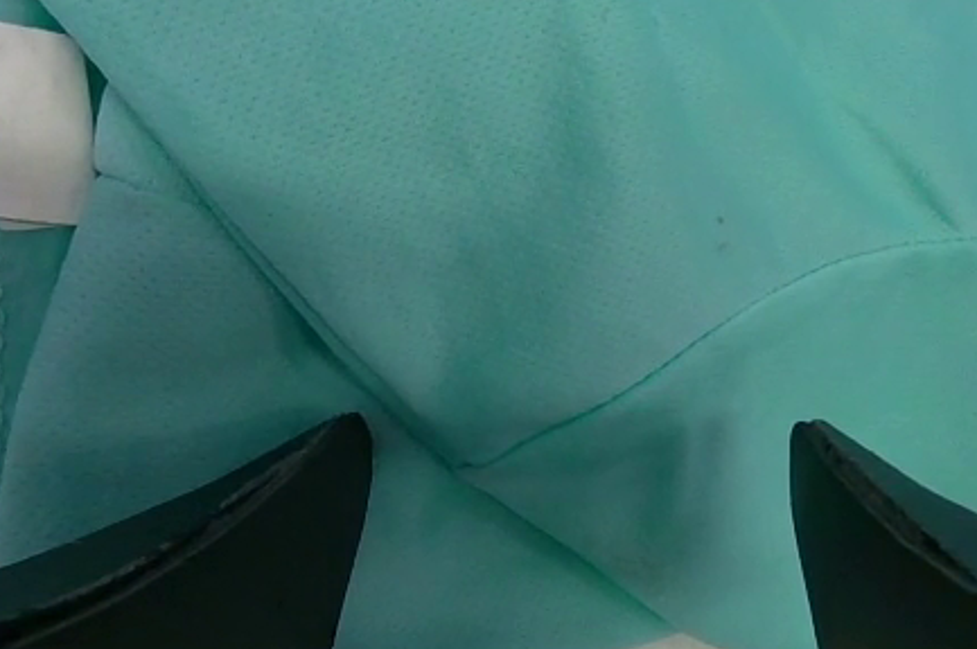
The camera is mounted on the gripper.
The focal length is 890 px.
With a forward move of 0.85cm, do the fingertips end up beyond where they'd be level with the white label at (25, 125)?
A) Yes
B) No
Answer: B
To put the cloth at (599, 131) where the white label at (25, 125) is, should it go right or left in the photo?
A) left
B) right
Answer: A
